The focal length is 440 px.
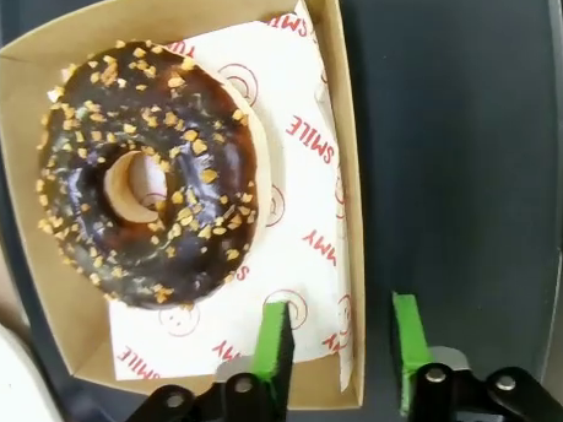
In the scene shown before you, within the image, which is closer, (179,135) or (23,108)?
(179,135)

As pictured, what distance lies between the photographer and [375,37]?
0.143 metres

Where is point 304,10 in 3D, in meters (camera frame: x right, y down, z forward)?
(0.007, -0.063, 0.131)

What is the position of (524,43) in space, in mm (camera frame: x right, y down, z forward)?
(85, -58, 132)

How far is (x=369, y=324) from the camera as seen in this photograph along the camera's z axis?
6.87 inches

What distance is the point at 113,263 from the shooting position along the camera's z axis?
14.5 centimetres

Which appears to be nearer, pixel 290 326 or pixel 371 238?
pixel 290 326

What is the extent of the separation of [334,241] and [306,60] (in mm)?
62

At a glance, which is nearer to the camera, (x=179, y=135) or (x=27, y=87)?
(x=179, y=135)

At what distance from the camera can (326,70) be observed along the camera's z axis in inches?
5.46

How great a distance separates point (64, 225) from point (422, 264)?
0.133m

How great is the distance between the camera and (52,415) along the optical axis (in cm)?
21.2

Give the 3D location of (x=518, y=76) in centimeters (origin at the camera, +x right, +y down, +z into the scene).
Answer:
(8.3, -4.7, 13.5)

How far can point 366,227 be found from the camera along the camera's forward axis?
163 millimetres

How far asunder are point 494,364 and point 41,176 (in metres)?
0.196

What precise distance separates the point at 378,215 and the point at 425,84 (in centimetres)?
5.1

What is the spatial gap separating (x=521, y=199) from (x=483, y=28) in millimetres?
63

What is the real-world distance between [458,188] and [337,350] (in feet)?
0.247

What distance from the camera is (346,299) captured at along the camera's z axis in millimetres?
156

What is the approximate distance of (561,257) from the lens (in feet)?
0.488

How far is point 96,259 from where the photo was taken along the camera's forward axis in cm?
14.6
